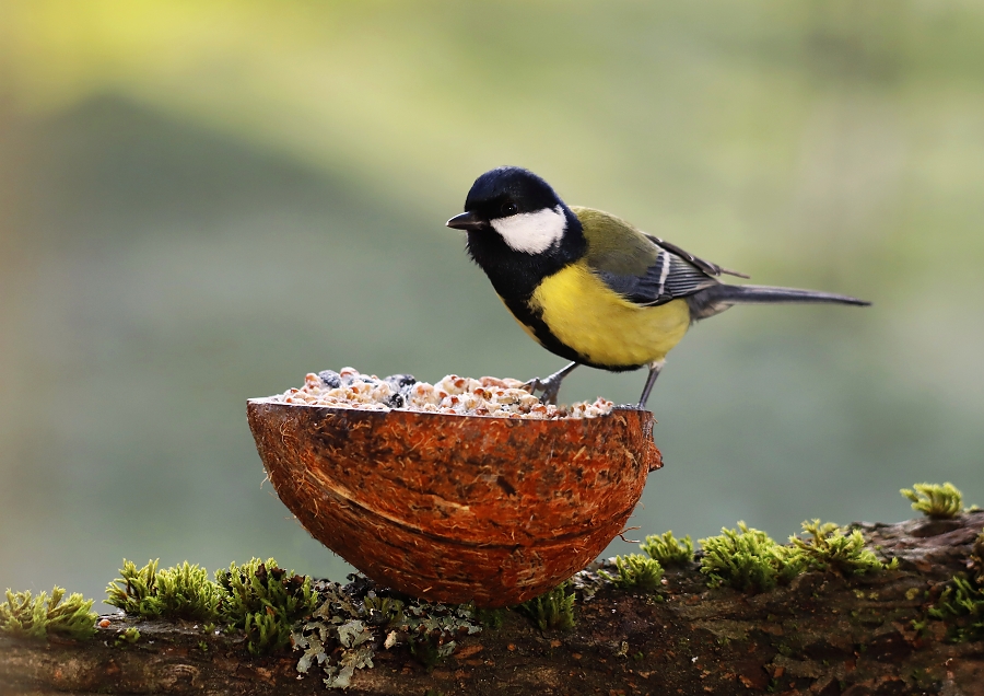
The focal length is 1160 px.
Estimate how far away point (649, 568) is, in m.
0.379
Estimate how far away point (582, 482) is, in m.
0.322
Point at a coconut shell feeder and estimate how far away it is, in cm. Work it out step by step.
Position in the image: (457, 493)
Edge pixels: (270, 479), (634, 506)
Apparent span = sqrt((634 - 270)^2 + (506 - 479)^2) = 365 px
True span: about 10.0 cm
Depth = focal length * true span / apparent span = 1160 * 10.0 / 365 = 31.8 cm
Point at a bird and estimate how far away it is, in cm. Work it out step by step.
Position in the image: (596, 278)
Edge pixels: (448, 225), (868, 304)
Apparent span = sqrt((868 - 448)^2 + (304 - 225)^2) = 427 px
True span: about 15.0 cm
Depth = focal length * true span / apparent span = 1160 * 15.0 / 427 = 40.7 cm
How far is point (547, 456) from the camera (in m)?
0.316
